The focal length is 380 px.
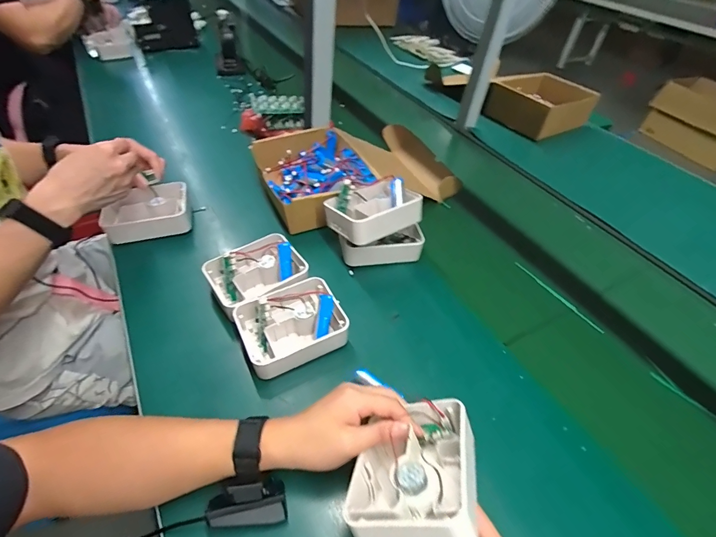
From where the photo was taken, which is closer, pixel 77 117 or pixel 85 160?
pixel 85 160

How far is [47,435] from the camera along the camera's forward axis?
0.347 m

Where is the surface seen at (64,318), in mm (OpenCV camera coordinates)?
(-498, 85, 638)

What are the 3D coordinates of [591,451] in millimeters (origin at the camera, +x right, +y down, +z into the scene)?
(265, 207, 427)

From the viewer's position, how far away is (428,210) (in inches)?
29.43

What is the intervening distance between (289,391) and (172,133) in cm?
73.0

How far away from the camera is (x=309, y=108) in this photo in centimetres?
75.5

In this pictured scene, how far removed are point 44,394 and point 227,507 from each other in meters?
0.471

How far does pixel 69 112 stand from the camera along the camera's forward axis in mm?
1198

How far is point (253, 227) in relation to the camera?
751 mm

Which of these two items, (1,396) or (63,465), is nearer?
(63,465)

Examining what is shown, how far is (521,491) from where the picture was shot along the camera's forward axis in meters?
0.418

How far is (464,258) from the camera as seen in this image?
675 mm

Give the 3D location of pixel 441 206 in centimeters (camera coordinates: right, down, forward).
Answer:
(16.7, -12.6, 75.8)

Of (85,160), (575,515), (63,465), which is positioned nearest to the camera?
(63,465)

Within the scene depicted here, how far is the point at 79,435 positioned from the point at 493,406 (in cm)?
44.1

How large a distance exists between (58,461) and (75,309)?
16.34 inches

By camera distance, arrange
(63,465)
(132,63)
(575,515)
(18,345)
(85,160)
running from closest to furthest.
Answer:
(63,465) < (575,515) < (85,160) < (18,345) < (132,63)

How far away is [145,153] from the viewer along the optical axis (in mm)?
624

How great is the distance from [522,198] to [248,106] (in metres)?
0.922

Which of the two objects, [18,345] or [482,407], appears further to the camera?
[18,345]

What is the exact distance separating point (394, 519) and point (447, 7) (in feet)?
5.291

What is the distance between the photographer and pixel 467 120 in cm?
97.8
